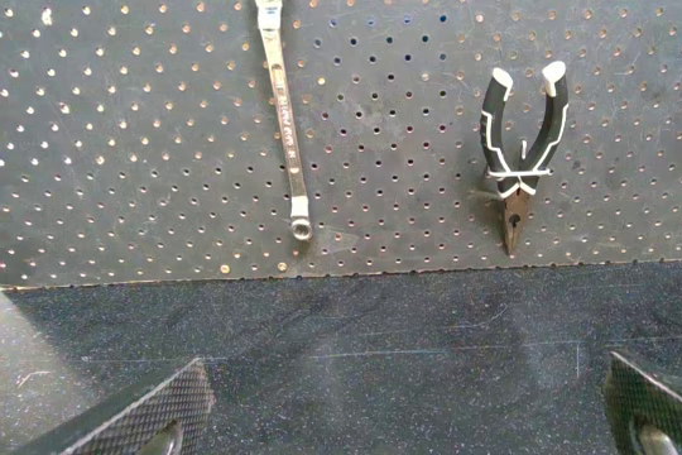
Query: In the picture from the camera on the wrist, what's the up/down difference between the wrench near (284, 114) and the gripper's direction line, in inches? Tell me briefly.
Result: Estimate: 0.5 in up.
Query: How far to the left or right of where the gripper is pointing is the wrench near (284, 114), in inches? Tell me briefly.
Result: I'd say 3.9 in to the left.
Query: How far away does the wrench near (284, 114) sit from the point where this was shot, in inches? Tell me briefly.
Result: 12.1 in, roughly.
